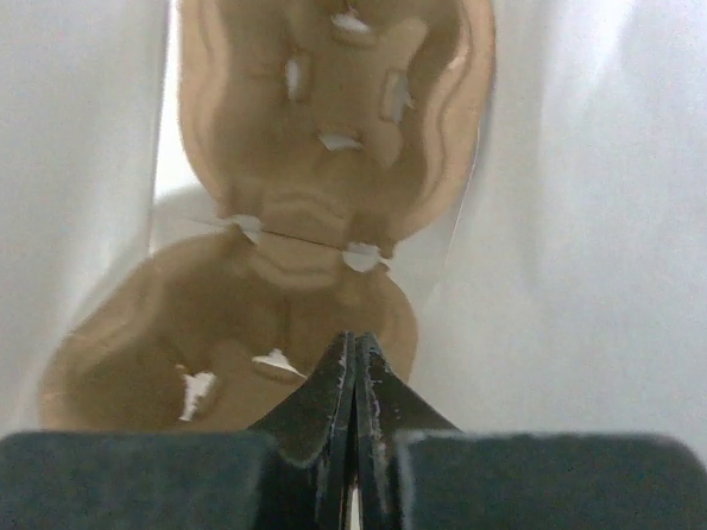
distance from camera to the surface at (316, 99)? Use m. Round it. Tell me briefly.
0.19m.
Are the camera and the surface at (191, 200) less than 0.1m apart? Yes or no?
no
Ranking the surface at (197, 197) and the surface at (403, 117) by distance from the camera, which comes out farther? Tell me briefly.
The surface at (197, 197), by depth.
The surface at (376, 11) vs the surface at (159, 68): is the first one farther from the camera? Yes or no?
no
